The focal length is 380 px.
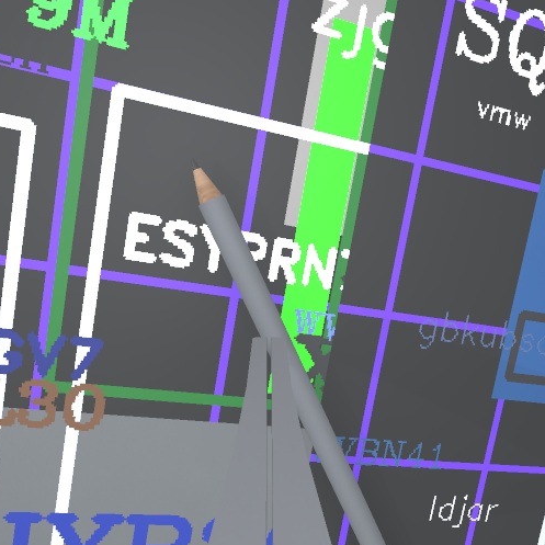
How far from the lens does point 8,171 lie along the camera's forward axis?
0.309 ft

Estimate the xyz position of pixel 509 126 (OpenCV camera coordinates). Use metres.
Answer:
(0.075, -0.046, 0.118)

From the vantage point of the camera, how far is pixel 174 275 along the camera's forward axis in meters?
0.105

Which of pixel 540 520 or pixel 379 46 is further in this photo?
pixel 540 520

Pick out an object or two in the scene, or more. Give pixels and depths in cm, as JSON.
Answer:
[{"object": "pen", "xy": [299, 379], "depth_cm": 10.7}]

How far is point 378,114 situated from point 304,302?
0.059 metres

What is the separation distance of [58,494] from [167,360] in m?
0.048

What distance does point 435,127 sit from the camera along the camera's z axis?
0.114m

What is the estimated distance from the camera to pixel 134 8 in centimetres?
9.5

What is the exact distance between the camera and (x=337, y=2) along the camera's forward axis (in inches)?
4.11

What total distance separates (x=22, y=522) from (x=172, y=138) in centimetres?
11.3

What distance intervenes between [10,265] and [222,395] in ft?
0.217

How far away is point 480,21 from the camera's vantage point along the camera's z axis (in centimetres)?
11.3

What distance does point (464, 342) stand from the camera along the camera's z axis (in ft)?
0.408

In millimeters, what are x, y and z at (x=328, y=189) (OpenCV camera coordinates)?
(16, -24, 110)

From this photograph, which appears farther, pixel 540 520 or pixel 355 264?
pixel 540 520

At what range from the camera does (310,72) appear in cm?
10.5
